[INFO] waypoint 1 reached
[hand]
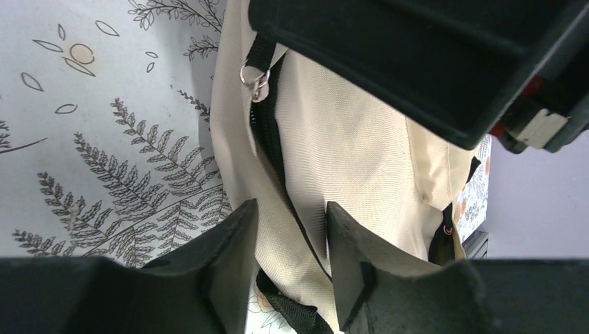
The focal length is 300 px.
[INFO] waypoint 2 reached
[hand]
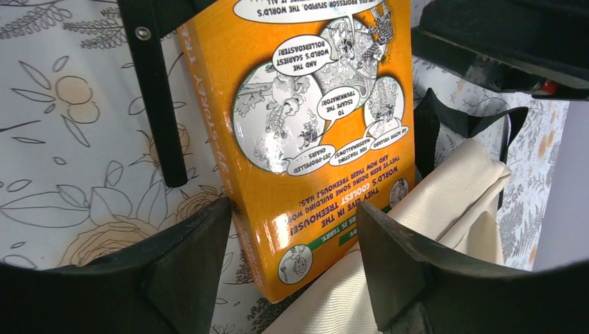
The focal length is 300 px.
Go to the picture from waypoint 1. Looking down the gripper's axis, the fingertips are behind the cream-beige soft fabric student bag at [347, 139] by 6.3 cm.
